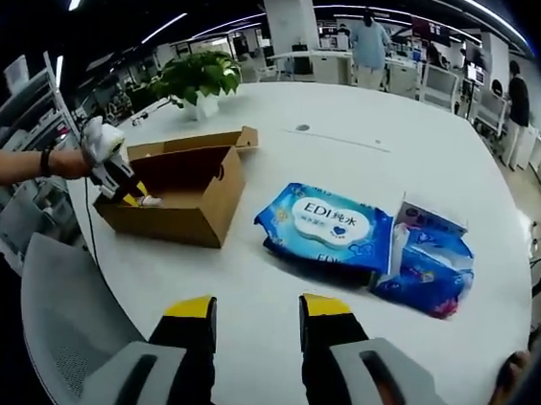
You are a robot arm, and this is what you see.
Q1. Find the distance between the spot at pixel (132, 78) and the camera.
A1. 403.1 centimetres

Q2. how far the spot at pixel (129, 281) from the bottle located at (149, 201)
A2. 15.4 centimetres

Q3. In the actual world, the potted plant located at (200, 77) is how far from the spot at pixel (388, 189)?
A3. 68.3 centimetres

Q4. Depth check: is the potted plant located at (200, 77) in front of the spot at pixel (407, 323) from the camera's point of view?
A4. nope

